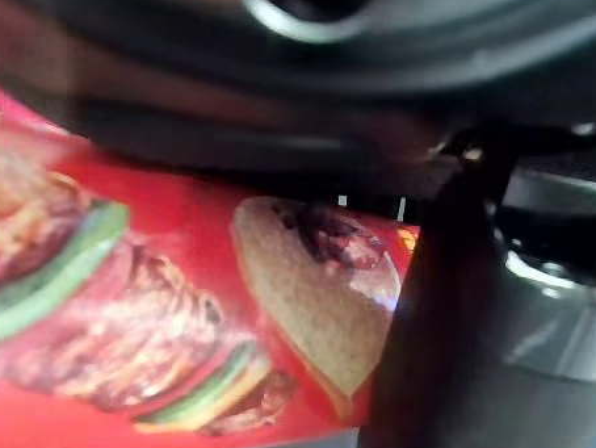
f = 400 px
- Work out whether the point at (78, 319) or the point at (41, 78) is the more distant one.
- The point at (78, 319).
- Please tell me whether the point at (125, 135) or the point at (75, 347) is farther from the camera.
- The point at (75, 347).
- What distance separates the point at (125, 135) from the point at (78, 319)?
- Approximately 36 mm.
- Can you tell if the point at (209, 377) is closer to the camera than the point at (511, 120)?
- No.
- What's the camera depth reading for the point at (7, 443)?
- Approximately 90 mm.
